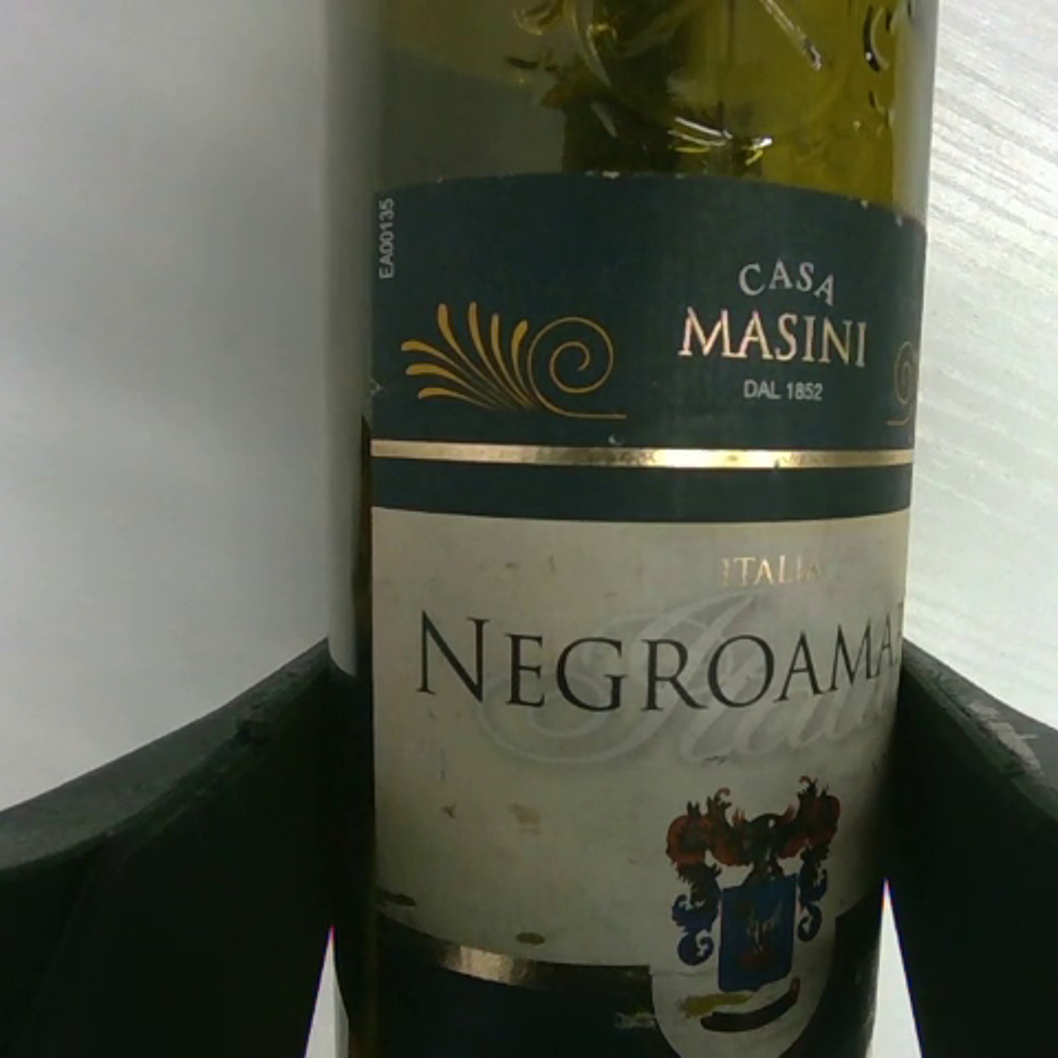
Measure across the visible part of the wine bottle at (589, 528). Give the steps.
Physical size ~ 6.1 cm
Edge pixels: (358, 527), (907, 530)
Apparent size = sqrt((907 - 358)**2 + (530 - 527)**2) = 549 px
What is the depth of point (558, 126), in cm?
8.9
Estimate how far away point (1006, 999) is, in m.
0.089
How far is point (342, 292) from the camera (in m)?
0.104
